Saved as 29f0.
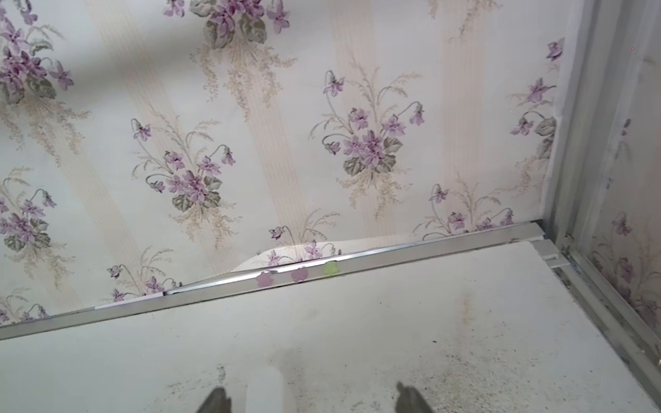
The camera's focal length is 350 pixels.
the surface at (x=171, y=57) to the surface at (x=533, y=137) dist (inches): 16.7
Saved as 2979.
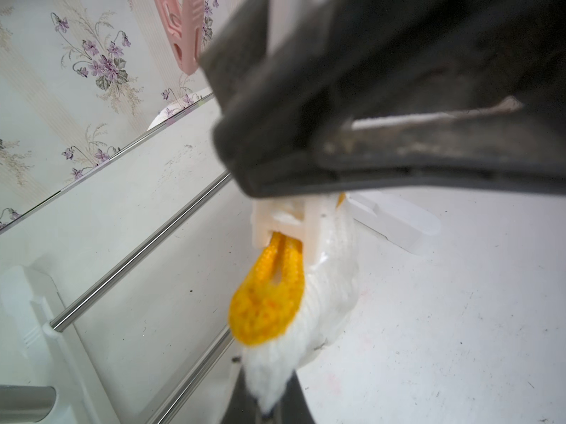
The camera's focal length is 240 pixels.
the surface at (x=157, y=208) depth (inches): 15.0
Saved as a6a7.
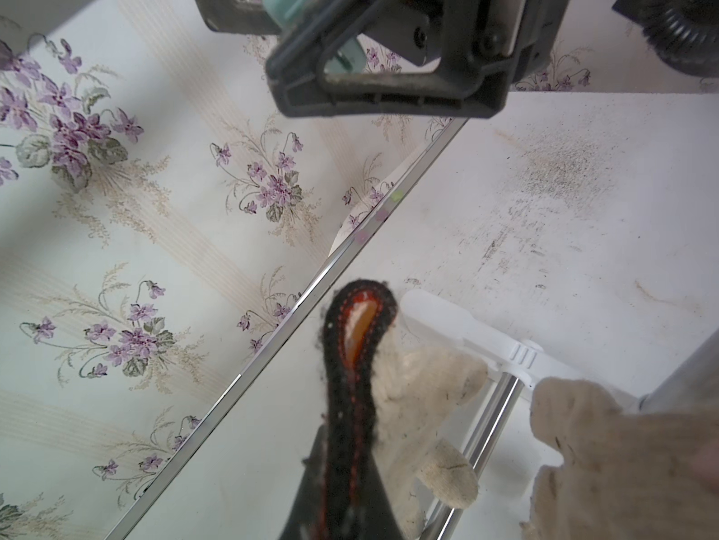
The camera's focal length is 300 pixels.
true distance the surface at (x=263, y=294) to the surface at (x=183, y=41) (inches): 10.8
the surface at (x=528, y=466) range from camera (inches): 9.6
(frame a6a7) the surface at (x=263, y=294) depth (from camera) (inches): 16.4
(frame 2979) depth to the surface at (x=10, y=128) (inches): 14.3
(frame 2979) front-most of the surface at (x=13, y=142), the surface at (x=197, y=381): surface at (x=197, y=381)
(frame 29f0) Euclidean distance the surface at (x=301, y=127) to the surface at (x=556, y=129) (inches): 11.6
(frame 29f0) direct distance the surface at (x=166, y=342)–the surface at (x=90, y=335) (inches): 4.8
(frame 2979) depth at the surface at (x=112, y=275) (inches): 12.5
